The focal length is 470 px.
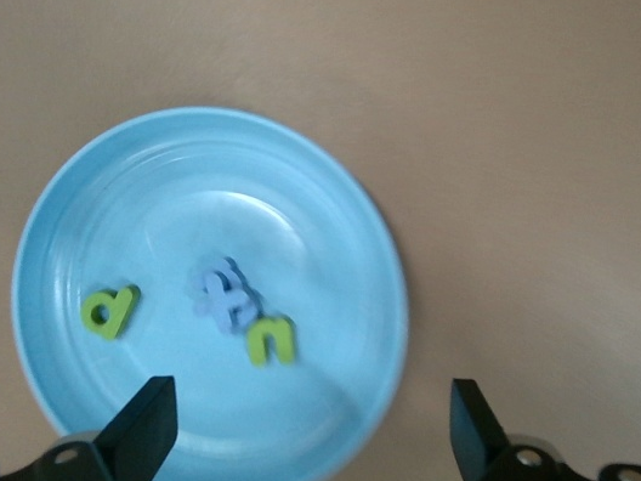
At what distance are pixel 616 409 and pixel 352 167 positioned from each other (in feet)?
0.602

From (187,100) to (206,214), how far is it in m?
0.062

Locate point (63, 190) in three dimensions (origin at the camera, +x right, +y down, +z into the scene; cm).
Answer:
(-12.9, -2.6, 24.2)

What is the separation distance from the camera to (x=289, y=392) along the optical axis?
9.91 inches

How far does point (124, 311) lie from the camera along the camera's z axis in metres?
0.257

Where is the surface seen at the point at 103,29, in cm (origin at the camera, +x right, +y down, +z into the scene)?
(-11.6, -11.3, 25.3)

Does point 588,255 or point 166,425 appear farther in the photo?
point 588,255

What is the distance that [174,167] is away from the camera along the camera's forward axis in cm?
24.5

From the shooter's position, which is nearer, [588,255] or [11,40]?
[588,255]

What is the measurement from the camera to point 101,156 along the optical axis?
0.239 metres

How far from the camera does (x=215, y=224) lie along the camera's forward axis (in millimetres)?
250

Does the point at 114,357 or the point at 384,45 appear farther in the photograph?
the point at 114,357

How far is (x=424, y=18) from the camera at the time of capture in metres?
0.229

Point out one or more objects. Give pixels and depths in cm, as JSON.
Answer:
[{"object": "blue plate", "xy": [193, 399], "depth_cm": 26.0}]

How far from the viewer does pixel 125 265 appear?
0.851 ft

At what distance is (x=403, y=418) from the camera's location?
0.250 meters

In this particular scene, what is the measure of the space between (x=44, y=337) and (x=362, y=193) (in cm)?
18.4

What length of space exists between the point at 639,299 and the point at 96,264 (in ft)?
0.927
